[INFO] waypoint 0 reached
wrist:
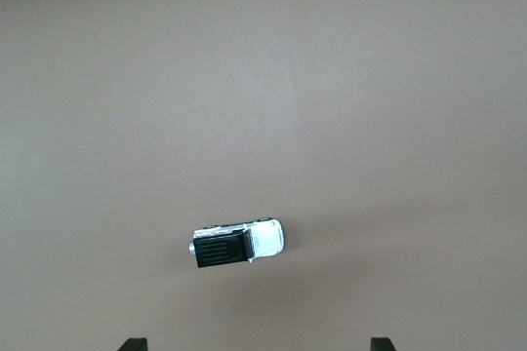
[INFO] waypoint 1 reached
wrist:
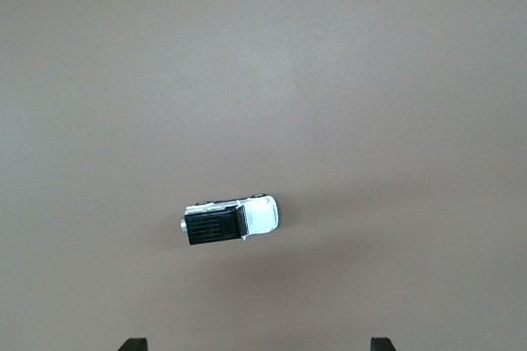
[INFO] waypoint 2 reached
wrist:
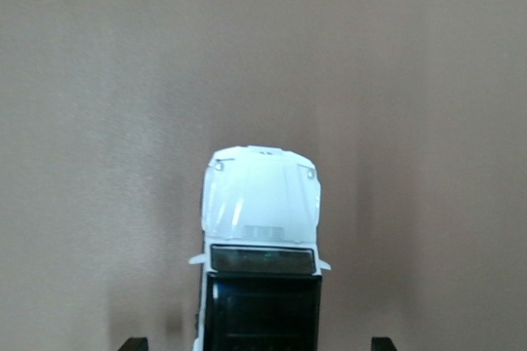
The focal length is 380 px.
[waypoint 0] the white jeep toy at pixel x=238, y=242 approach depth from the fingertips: 0.354 m
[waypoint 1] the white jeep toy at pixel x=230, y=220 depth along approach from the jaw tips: 0.339 m
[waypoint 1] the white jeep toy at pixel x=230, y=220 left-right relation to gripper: Left
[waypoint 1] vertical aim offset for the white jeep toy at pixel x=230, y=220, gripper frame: 0.009 m up
